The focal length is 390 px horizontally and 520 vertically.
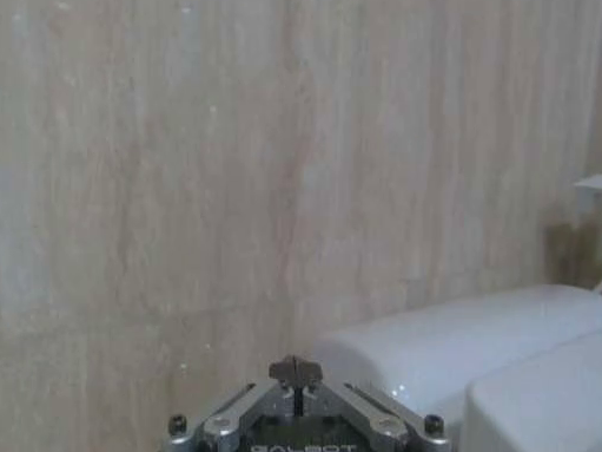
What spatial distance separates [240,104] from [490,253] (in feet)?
1.538

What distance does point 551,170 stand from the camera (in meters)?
0.724

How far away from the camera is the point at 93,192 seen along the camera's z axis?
13.00 inches

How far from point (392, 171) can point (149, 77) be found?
0.316 metres

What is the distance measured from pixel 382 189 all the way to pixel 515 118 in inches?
11.78

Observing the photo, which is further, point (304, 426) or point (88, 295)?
point (88, 295)

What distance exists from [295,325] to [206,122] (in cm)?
20.2

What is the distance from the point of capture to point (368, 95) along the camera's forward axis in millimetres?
484

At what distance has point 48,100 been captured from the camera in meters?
0.308

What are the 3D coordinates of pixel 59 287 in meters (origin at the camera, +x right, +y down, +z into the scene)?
(-0.213, 0.040, 0.321)

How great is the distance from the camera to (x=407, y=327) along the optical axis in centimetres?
41.4

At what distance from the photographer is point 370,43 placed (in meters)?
0.480

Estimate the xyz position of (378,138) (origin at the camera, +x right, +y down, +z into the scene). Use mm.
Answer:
(98, -83, 500)

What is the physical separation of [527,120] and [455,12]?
22.1 cm

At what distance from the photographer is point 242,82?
39.6 cm

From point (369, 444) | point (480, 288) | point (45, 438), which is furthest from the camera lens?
point (480, 288)

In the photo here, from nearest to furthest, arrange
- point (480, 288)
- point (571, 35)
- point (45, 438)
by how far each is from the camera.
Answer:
point (45, 438), point (480, 288), point (571, 35)

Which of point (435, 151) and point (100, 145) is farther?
point (435, 151)

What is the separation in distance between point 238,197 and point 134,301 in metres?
0.130

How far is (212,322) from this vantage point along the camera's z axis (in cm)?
39.8

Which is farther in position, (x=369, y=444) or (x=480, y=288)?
(x=480, y=288)

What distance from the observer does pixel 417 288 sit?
0.563 meters

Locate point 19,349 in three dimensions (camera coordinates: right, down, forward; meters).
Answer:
(-0.242, 0.079, 0.308)
